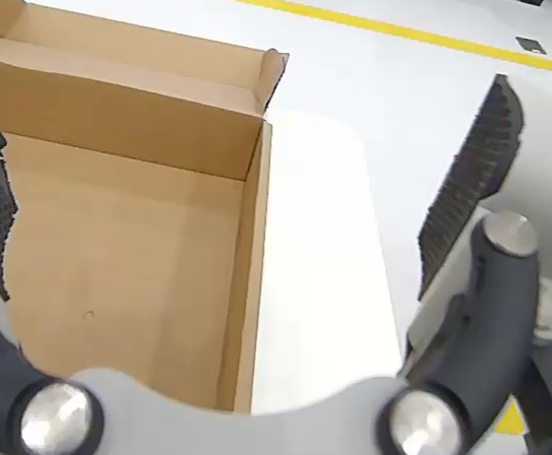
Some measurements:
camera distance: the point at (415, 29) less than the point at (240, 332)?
no

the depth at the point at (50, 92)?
35.9cm

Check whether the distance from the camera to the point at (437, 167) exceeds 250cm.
no

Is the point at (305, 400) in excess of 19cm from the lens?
yes

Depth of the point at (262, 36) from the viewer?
176.6cm

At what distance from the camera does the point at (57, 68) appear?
35.9cm

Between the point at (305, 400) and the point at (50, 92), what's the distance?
28.0cm

